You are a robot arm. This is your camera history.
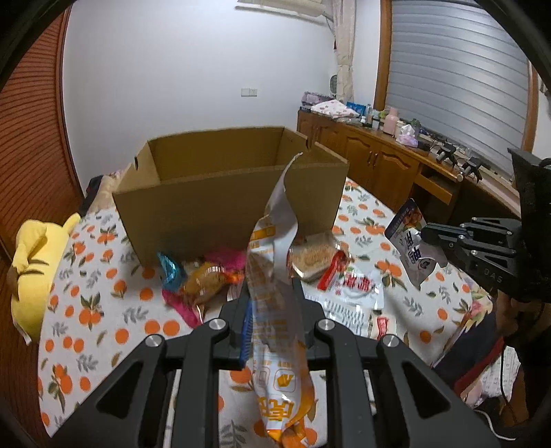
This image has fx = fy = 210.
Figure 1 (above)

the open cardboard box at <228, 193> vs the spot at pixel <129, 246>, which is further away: the spot at pixel <129, 246>
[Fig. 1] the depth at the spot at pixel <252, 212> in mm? 264 millimeters
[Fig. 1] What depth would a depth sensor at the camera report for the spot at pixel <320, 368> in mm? 66 millimeters
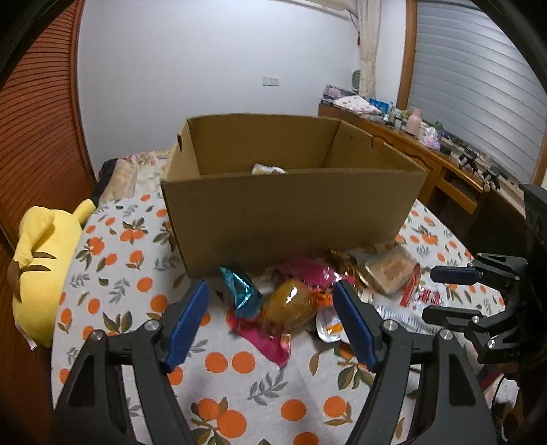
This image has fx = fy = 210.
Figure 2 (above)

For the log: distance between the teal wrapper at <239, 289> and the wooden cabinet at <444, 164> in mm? 1401 millimeters
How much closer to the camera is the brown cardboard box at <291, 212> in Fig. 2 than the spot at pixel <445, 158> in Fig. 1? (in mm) 800 millimeters
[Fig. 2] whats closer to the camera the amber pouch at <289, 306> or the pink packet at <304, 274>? the amber pouch
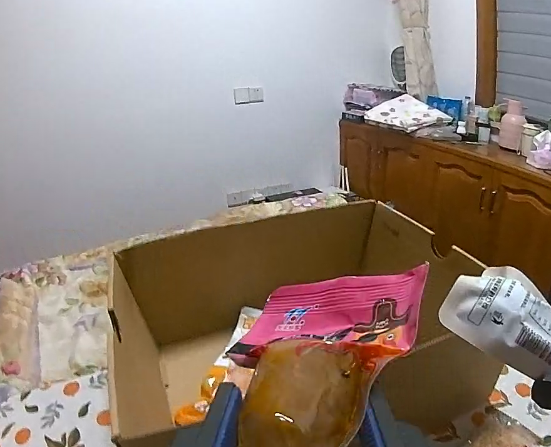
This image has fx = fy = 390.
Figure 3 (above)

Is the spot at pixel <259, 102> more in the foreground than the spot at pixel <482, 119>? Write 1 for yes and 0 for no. 0
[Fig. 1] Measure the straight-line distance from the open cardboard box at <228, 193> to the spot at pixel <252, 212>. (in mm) 46 millimeters
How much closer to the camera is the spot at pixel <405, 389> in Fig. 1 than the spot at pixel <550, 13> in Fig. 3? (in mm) 1254 millimeters
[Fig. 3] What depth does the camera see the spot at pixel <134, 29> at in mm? 1694 millimeters
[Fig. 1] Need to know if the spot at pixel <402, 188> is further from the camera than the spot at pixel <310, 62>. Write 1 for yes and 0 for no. 0
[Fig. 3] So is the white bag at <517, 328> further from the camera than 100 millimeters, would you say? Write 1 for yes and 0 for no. 1
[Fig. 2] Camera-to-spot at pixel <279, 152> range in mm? 388 millimeters
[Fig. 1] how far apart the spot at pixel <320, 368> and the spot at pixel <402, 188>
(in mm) 1483 millimeters
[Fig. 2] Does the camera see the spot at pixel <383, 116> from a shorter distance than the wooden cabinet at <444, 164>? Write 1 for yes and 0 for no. 0
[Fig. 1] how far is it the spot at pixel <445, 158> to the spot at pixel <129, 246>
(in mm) 1598 millimeters
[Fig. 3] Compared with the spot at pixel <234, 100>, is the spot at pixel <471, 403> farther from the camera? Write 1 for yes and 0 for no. 0
